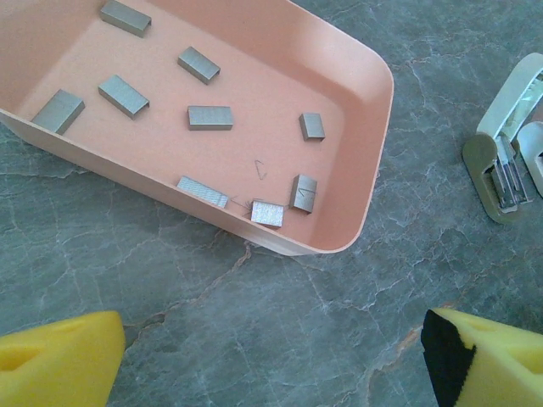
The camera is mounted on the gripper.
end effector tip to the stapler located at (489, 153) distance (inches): 8.8
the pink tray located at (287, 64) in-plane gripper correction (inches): right: 0.4, then up: 2.4
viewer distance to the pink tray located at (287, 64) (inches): 8.5
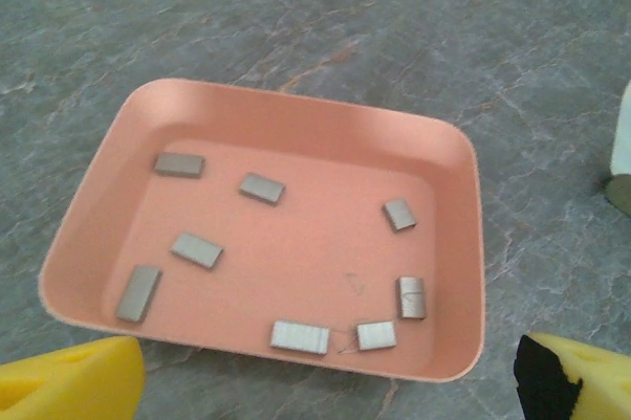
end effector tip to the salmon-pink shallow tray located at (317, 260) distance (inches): 5.0
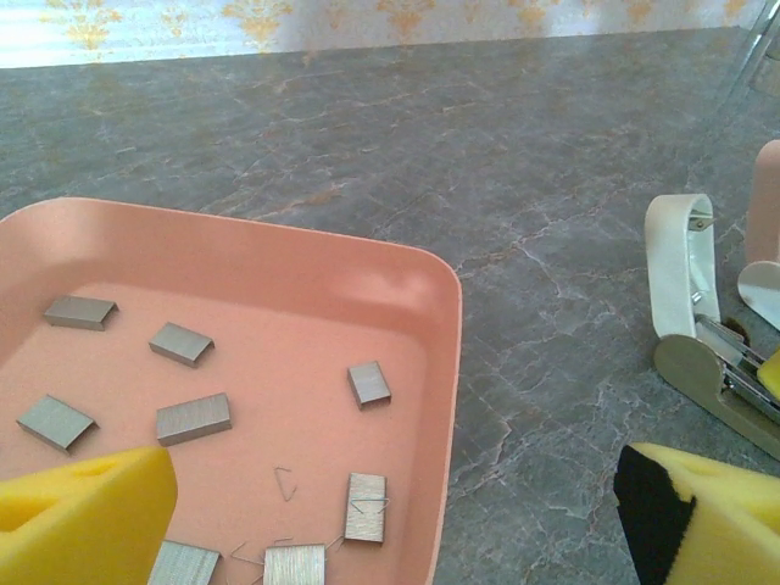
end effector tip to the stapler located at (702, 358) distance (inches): 6.0
